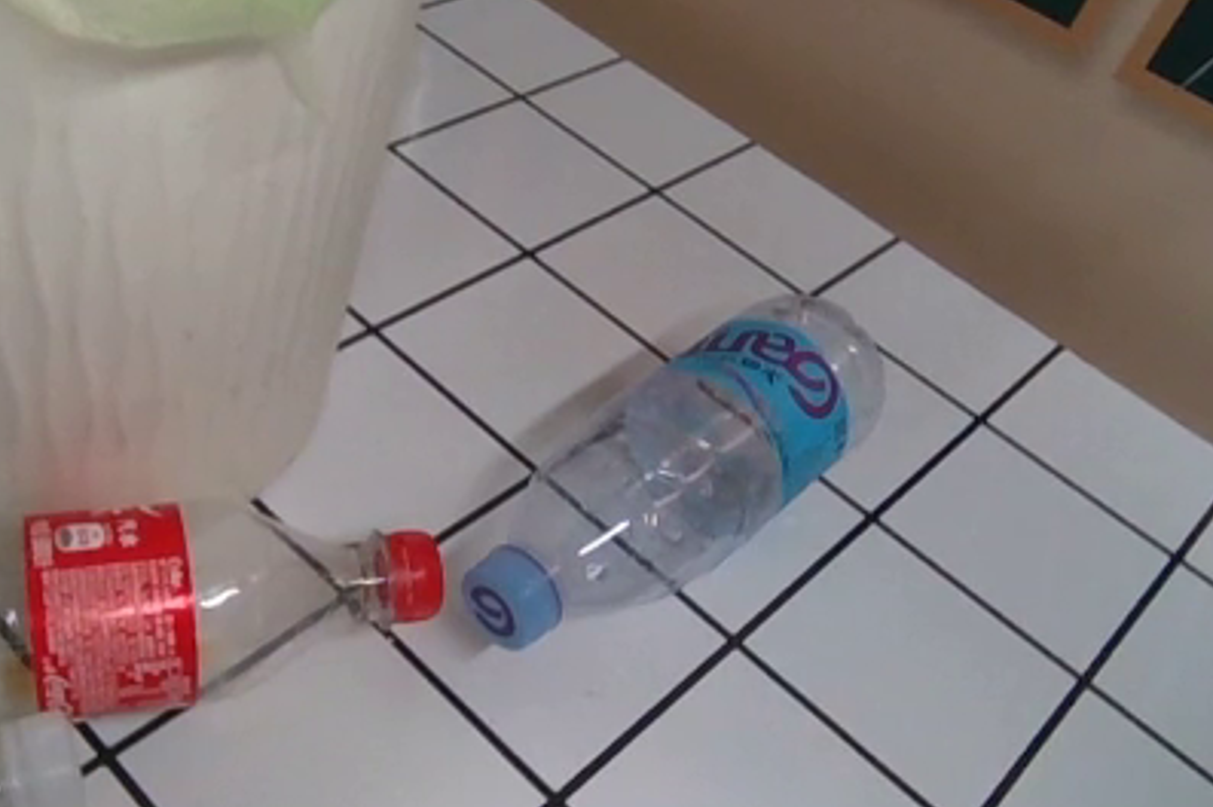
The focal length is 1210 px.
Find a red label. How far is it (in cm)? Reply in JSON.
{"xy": [114, 643], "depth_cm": 33.7}
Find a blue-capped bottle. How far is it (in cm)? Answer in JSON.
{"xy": [679, 475], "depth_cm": 42.2}
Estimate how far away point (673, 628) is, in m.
0.443
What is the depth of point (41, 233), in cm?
29.5
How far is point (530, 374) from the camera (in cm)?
52.1
